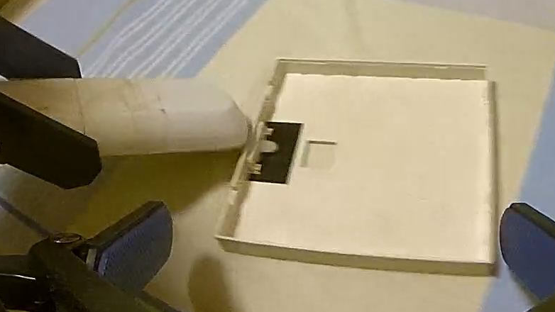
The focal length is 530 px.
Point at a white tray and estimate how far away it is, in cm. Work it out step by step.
Position in the image: (391, 184)
Endpoints: (241, 158), (494, 170)
Size in pixels = √((494 − 241)² + (170 − 158)²) = 253 px
Physical size ≈ 9.2 cm
Distance = focal length × physical size / size in pixels = 530 × 9.2 / 253 = 19.3 cm
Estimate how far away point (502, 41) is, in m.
0.225
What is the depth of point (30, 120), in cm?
12.5
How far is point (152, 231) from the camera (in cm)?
11.6
